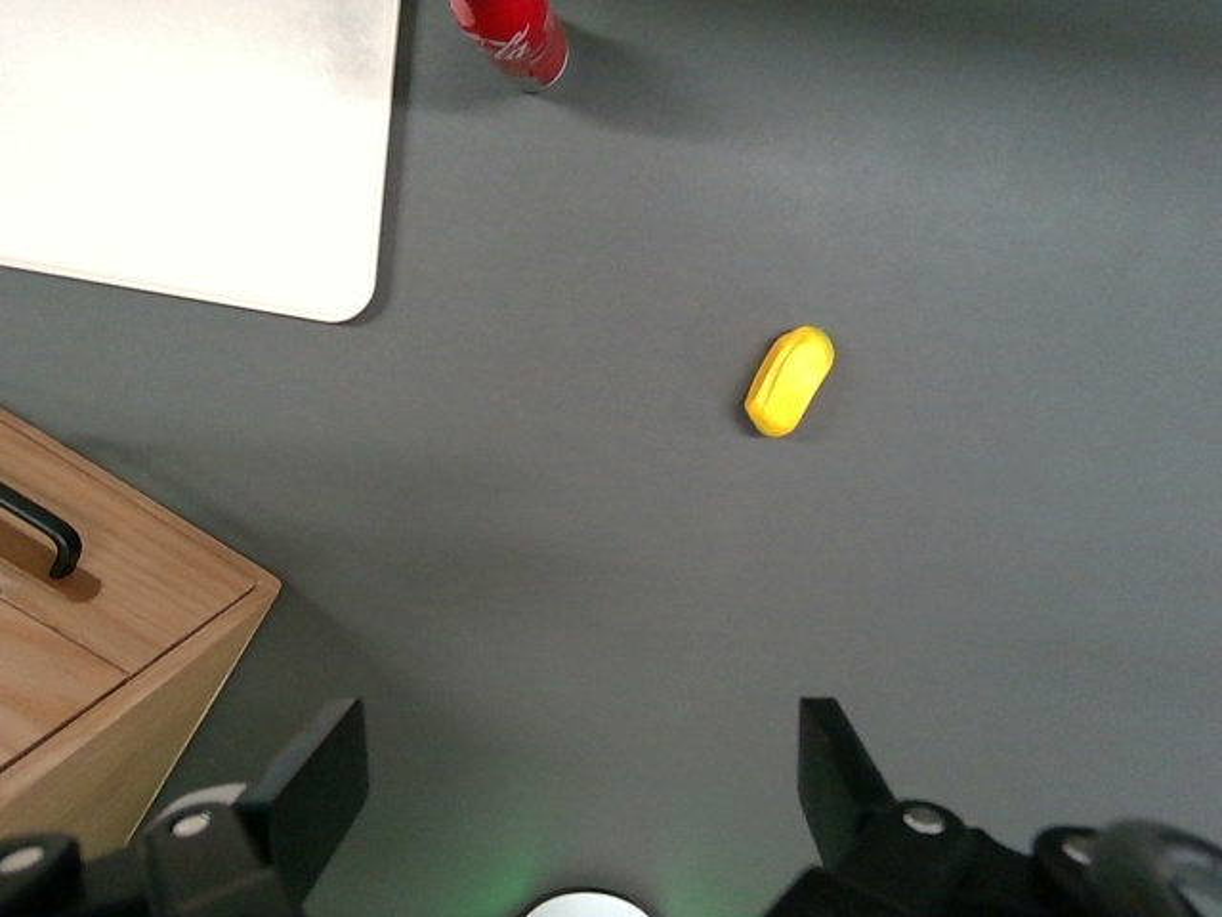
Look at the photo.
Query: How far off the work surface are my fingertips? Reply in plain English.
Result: The tips are 413mm up.
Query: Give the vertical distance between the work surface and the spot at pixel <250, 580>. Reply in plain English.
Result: Its height is 21mm.
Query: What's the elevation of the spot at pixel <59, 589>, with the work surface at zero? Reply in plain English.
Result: Its height is 131mm.
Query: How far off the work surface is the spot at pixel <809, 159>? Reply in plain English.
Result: It's 0mm up.
